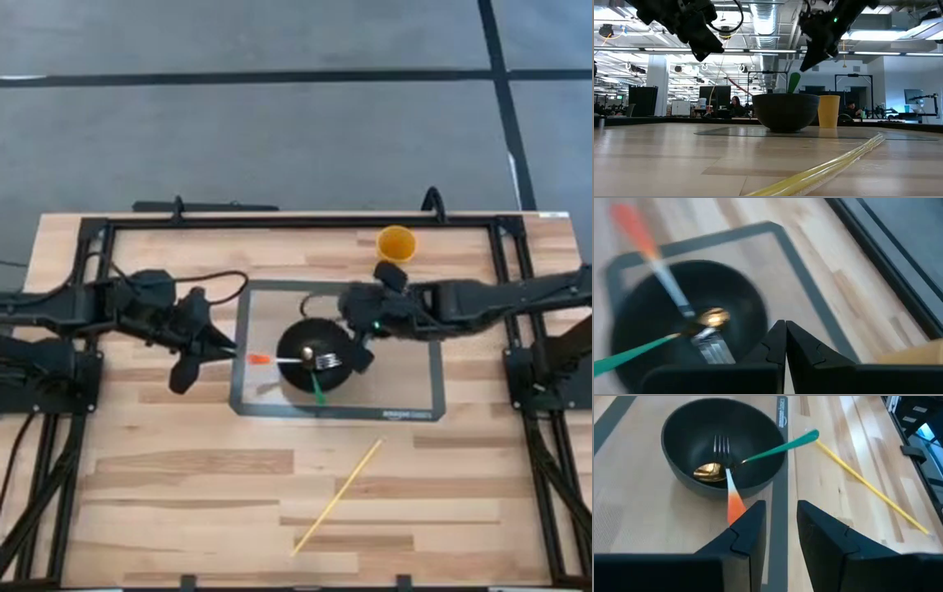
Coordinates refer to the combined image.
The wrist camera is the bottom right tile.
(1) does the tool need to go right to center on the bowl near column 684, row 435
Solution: no
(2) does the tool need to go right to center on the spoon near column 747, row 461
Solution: no
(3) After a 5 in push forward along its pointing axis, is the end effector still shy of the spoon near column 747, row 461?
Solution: yes
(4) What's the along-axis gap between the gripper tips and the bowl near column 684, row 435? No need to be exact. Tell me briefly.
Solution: The axial distance from the jaws to the bowl near column 684, row 435 is 0.20 m.
